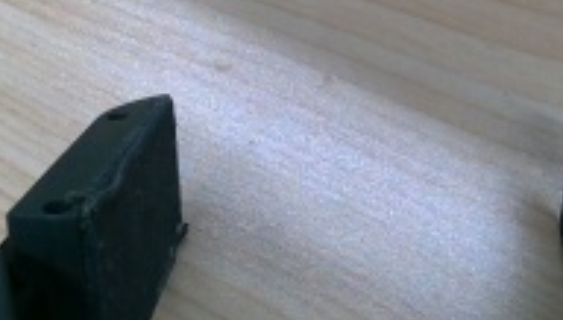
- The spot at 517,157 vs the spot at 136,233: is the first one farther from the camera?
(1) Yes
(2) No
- 1
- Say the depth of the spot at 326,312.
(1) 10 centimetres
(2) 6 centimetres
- 1
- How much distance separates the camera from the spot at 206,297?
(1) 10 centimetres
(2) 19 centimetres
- 1
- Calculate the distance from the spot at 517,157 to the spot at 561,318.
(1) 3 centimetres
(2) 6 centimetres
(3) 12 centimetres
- 1
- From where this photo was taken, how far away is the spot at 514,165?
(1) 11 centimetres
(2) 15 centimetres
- 1
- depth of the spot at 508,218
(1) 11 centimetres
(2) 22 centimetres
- 1
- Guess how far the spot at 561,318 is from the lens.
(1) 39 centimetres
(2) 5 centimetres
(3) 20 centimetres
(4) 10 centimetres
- 4
